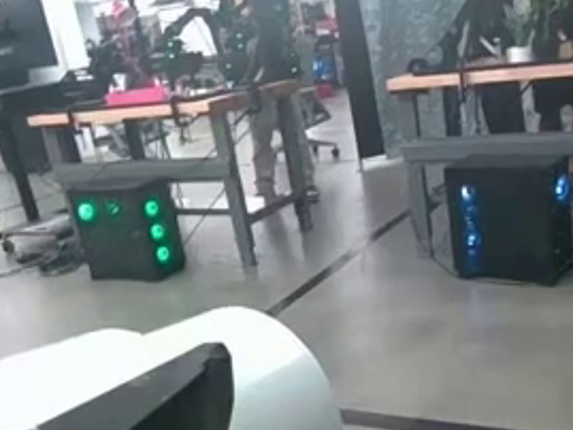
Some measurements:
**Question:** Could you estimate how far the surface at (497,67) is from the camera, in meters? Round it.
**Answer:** Relative to the camera, the surface at (497,67) sits at a depth of 2.6 metres.

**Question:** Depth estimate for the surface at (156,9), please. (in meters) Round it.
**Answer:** The surface at (156,9) lies at roughly 3.8 metres from the camera.

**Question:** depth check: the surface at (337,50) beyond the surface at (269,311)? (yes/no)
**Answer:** yes

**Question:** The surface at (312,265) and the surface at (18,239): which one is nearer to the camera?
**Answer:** The nearer to the camera, of the surface at (312,265) and the surface at (18,239), is the surface at (312,265).

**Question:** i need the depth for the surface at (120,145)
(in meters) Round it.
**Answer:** The surface at (120,145) is at a depth of 3.9 metres.

